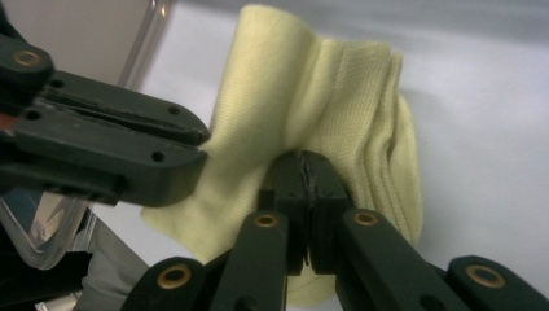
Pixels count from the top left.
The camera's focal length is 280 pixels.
less depth (pixel (x=163, y=205) vs pixel (x=497, y=180)) ... pixel (x=163, y=205)
less depth (pixel (x=64, y=36) vs pixel (x=517, y=207)) ... pixel (x=517, y=207)
pixel (x=168, y=108) z-depth (m) ... 0.075
pixel (x=137, y=113) z distance from camera (m) ... 0.070
pixel (x=168, y=108)–pixel (x=163, y=205) distance (m) ... 0.026
distance from camera to pixel (x=508, y=166) (m) ... 0.089
